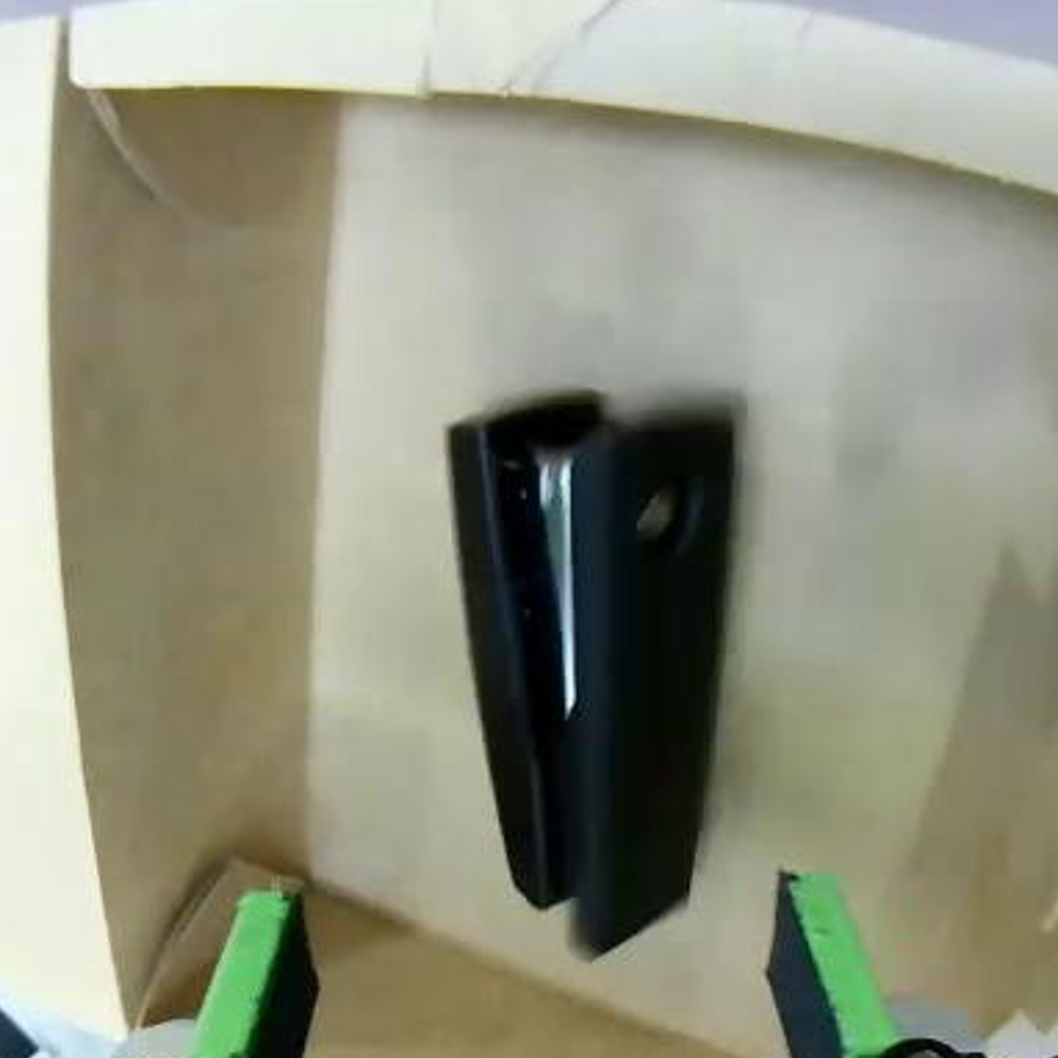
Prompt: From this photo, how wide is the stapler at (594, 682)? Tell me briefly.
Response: Probably around 0.053 m.

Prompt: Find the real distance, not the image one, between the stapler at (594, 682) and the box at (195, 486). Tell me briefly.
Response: About 0.096 m, straight-line.

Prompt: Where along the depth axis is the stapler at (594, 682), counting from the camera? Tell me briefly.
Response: The depth is 0.198 m.

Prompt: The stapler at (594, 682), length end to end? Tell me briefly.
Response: That's around 0.129 m.

